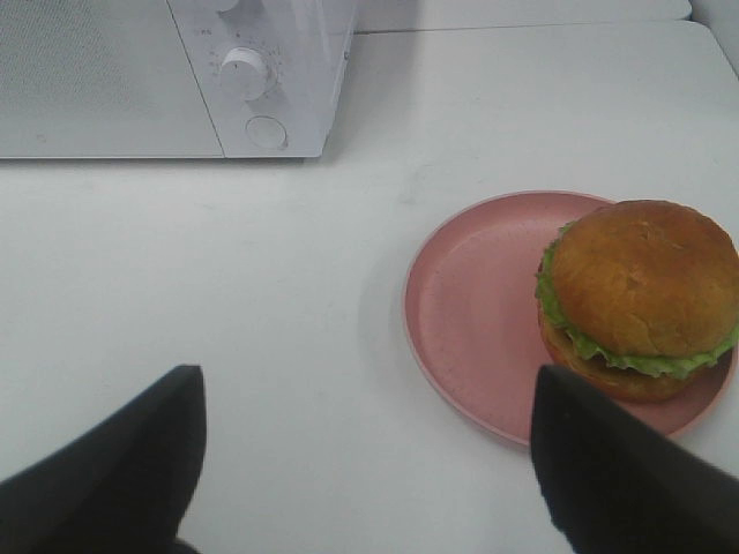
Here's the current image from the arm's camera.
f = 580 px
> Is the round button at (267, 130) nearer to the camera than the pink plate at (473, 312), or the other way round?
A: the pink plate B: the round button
A
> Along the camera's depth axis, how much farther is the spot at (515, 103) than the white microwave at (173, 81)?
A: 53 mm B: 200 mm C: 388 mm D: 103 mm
D
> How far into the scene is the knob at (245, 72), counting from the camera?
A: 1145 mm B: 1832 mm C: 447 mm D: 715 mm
C
